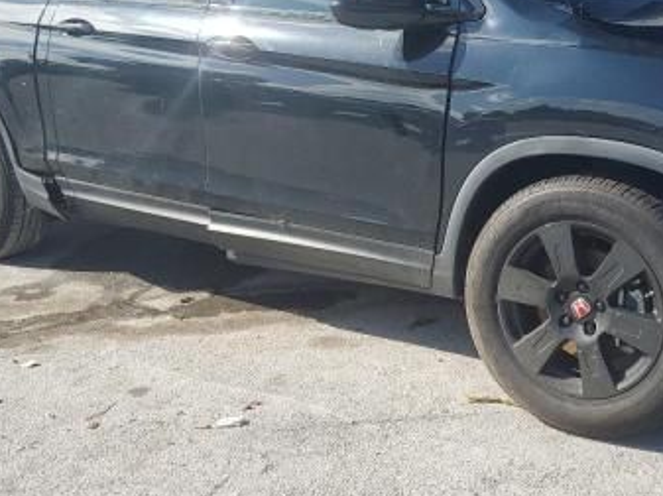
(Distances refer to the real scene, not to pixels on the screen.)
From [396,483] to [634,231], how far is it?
41.8 inches

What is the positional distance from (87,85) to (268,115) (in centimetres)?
105

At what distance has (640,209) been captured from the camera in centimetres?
316

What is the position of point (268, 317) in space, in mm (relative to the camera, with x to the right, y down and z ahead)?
(-275, 305, 4710)

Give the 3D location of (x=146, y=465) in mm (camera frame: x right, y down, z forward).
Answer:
(-581, 684, 3447)

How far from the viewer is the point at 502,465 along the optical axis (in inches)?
131

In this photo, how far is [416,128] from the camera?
3.56 m

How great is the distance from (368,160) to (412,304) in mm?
1218

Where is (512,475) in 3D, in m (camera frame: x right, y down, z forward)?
(0.56, 0.70, 3.26)

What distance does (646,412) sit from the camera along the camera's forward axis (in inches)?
129

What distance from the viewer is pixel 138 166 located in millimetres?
4464

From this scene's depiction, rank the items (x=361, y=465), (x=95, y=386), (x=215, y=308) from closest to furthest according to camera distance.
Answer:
(x=361, y=465) → (x=95, y=386) → (x=215, y=308)

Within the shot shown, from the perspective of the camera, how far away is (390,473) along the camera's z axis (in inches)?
131

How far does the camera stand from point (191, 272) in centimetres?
538

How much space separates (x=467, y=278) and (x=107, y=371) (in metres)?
1.52

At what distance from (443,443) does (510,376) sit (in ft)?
1.05

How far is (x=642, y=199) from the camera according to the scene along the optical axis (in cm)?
318

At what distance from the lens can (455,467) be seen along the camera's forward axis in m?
3.34

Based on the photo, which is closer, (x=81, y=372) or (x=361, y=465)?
(x=361, y=465)

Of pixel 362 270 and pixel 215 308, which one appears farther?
pixel 215 308

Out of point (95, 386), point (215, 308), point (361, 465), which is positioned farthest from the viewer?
point (215, 308)

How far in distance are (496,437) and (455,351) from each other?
77 centimetres
